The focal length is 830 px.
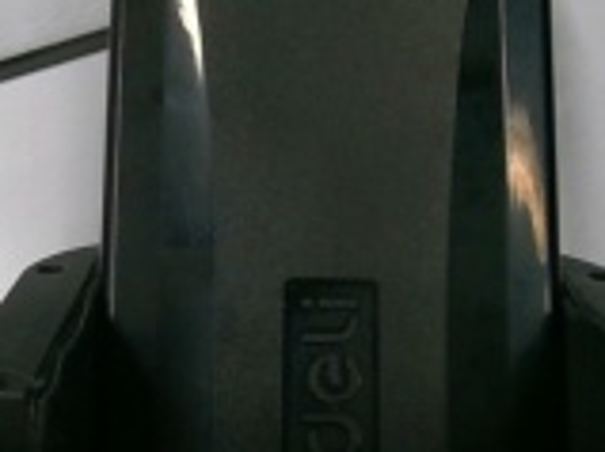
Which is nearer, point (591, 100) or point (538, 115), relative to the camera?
point (538, 115)

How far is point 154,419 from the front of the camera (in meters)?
0.077

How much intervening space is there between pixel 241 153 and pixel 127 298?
0.018 metres

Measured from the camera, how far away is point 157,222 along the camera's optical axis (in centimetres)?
8.0

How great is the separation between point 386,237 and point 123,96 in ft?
0.097

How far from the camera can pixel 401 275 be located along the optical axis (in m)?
0.081

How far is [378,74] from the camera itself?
8.3 cm

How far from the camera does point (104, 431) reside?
3.03 inches

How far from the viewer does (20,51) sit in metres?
0.124

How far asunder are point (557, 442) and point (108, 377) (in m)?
0.043

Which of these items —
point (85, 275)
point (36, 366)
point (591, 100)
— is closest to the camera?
point (36, 366)

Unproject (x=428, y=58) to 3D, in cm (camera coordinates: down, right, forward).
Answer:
(-1.6, 1.2, 8.3)

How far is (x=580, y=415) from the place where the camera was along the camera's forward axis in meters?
0.078

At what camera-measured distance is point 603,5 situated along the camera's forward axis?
130mm

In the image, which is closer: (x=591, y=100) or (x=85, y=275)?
(x=85, y=275)

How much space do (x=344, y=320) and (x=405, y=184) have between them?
0.015 meters

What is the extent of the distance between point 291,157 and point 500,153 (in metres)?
0.020

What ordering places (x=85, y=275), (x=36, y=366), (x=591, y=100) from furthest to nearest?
(x=591, y=100), (x=85, y=275), (x=36, y=366)

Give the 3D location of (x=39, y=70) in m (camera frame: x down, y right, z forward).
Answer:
(-0.023, -0.039, 0.122)

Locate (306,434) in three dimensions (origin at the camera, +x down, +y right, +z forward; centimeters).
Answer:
(2.0, 0.0, 7.8)

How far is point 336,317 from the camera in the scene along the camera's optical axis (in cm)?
8.0

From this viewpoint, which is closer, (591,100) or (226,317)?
(226,317)
